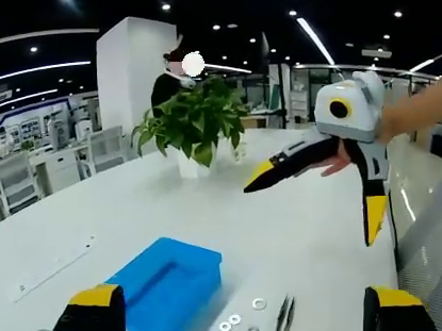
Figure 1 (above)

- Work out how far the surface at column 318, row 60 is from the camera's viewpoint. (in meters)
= 4.86
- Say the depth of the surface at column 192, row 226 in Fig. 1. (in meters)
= 0.49
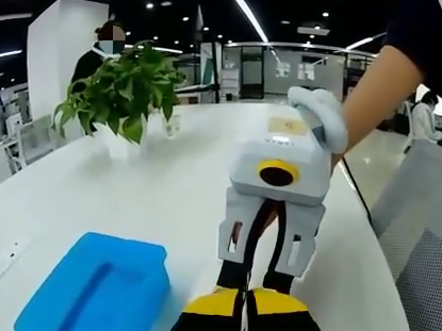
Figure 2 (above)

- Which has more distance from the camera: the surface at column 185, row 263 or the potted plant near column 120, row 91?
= potted plant near column 120, row 91
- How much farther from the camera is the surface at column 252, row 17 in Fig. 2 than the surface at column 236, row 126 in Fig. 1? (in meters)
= 3.54
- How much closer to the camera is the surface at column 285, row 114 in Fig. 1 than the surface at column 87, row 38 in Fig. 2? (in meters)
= 0.47
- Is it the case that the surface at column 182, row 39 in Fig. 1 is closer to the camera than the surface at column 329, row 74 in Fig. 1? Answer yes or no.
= Yes
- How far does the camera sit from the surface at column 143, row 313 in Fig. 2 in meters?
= 0.17
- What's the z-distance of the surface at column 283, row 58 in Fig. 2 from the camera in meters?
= 5.01
